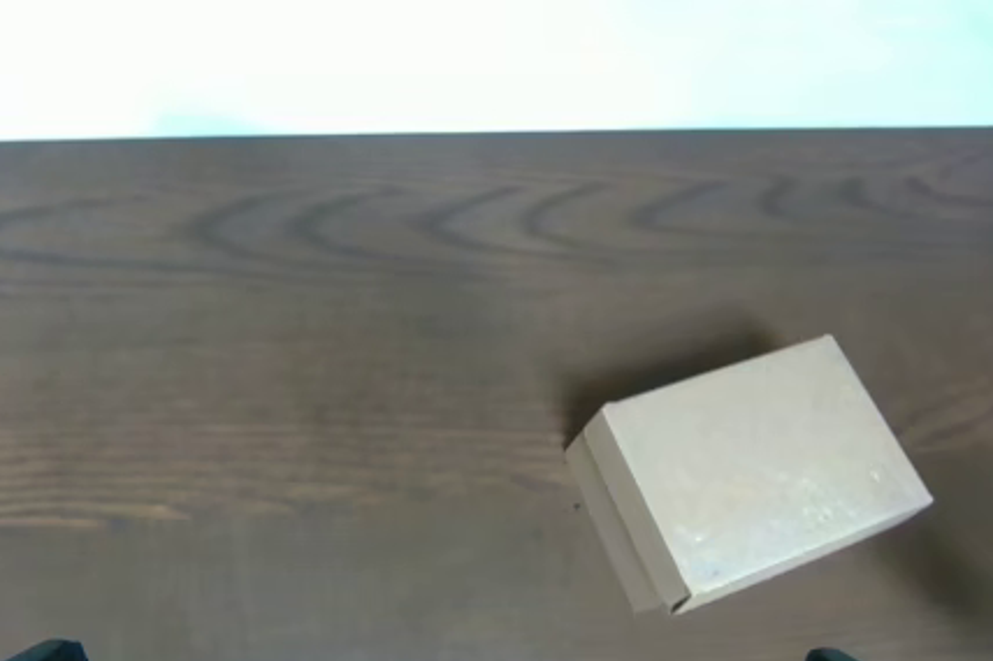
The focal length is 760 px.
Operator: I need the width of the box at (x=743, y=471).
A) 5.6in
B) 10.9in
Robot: A)
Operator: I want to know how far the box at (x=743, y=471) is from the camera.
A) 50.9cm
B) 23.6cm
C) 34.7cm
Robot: A)
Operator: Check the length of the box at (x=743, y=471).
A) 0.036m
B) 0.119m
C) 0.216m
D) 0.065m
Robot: C)
